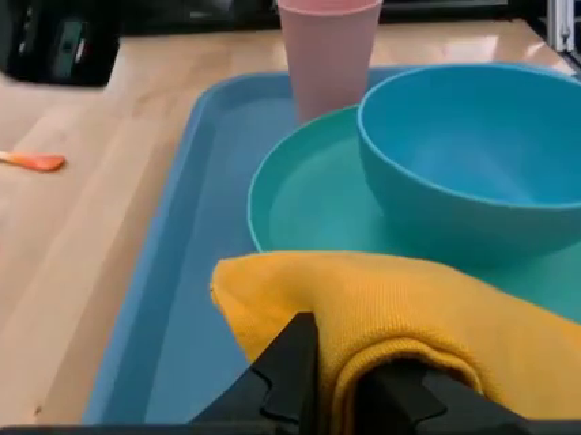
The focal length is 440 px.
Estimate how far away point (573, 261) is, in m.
0.259
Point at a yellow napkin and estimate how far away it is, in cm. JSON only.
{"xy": [396, 306], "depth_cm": 8.2}
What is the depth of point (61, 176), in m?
0.378
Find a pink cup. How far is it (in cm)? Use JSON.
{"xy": [327, 26], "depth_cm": 31.6}
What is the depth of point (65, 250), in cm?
31.0
